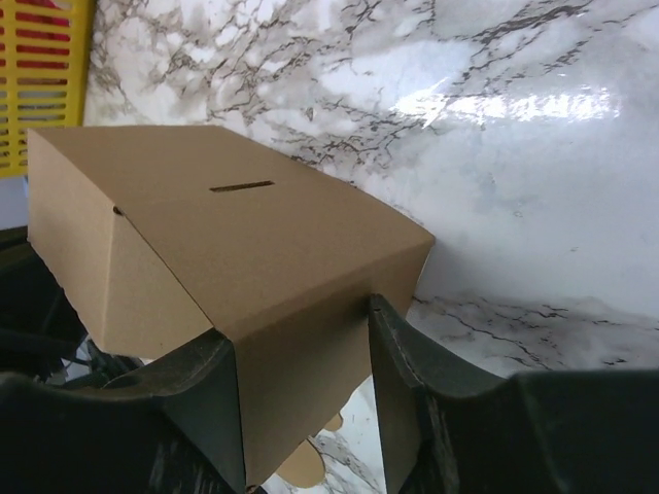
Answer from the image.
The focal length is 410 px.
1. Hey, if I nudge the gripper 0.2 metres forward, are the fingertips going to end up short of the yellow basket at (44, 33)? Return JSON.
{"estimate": true}
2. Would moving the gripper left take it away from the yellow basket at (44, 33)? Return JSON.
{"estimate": false}
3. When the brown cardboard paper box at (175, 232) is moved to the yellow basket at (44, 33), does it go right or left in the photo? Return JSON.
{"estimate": "left"}
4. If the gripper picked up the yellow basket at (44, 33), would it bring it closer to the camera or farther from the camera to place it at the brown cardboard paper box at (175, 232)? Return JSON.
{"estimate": "closer"}
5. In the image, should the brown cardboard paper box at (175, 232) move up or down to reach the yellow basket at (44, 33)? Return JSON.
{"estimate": "up"}
